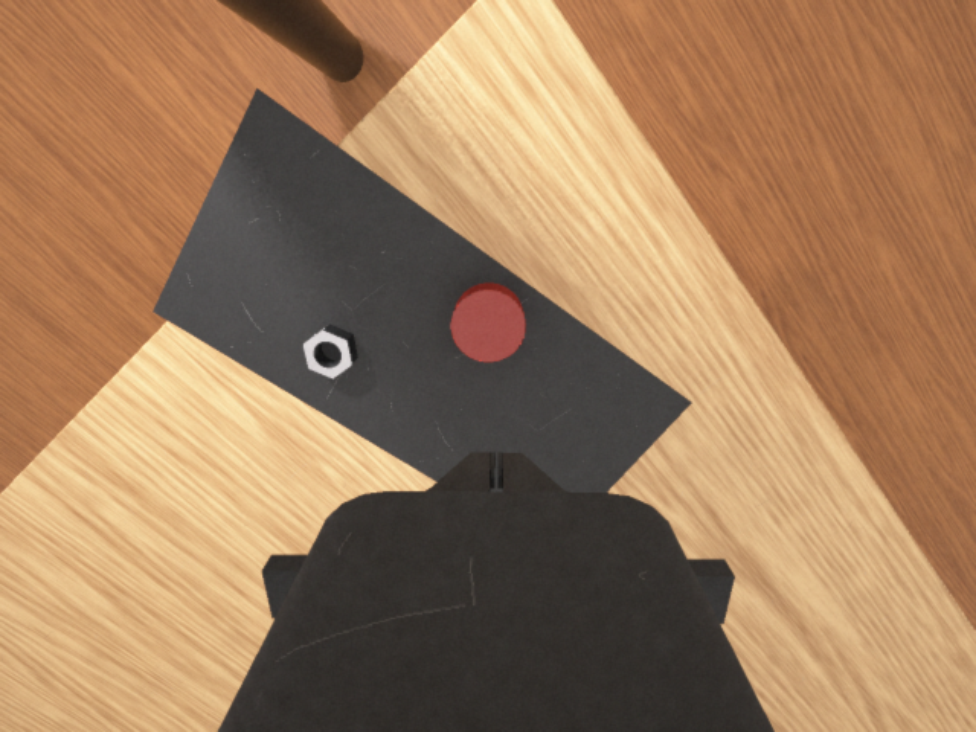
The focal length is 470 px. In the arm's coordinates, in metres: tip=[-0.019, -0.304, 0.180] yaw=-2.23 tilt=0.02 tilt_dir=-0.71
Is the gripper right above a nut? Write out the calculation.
Nut: at (322, 359)
Going straight down, the gripper lands at: (496, 302)
Gap right in the picture ≈ -0.156 m
Gap up in the picture ≈ -0.056 m
Picture right, in the arm's axes = (cos(yaw), sin(yaw)) = (cos(-2.23), sin(-2.23)) = (-0.612, -0.790)
Picture up, in the arm's axes = (-sin(yaw), cos(yaw)) = (0.790, -0.612)
Move = gap right × picture right + gap up × picture up = -0.156 × (-0.612, -0.790) + (-0.056) × (0.790, -0.612) = (0.051, 0.158) m
New position = tip + move = (-0.019, -0.304) + (0.051, 0.158) = (0.032, -0.146) m
Distance to move = √(0.051² + 0.158²) = 0.166 m
Lined up (within 0.02 m)? 0.166 ≥ 0.02, so no
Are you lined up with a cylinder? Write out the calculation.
Cylinder: at (488, 322)
Going straight down, the gripper lands at: (496, 302)
Gap right in the picture ≈ -0.007 m
Gap up in the picture ≈ -0.017 m
Picture right, in the arm's axes = (cos(yaw), sin(yaw)) = (cos(-2.23), sin(-2.23)) = (-0.612, -0.790)
Picture up, in the arm's axes = (-sin(yaw), cos(yaw)) = (0.790, -0.612)
Move = gap right × picture right + gap up × picture up = -0.007 × (-0.612, -0.790) + (-0.017) × (0.790, -0.612) = (-0.009, 0.016) m
New position = tip + move = (-0.019, -0.304) + (-0.009, 0.016) = (-0.028, -0.288) m
Distance to move = √((-0.009)² + 0.016²) = 0.018 m
Lined up (within 0.02 m)? 0.018 < 0.02, so yes
